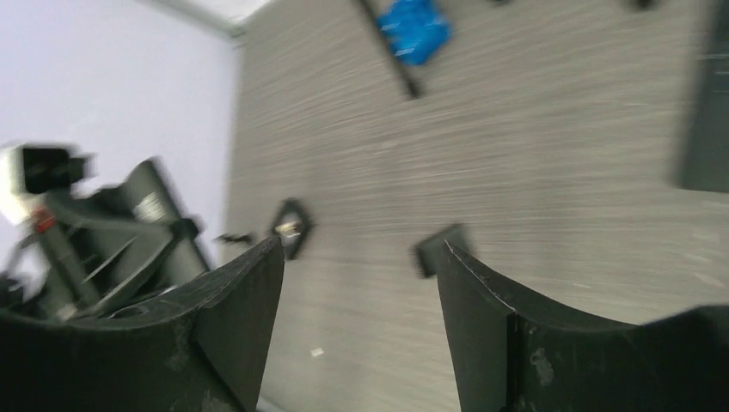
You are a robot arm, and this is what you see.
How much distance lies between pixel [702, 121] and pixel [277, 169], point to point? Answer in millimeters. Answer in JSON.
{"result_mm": 538}
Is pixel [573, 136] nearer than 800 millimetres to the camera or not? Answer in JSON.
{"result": true}
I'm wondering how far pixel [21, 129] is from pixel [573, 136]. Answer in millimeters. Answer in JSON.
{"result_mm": 772}
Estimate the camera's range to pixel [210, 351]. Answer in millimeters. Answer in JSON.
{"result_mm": 80}
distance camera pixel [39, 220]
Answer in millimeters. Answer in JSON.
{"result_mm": 273}
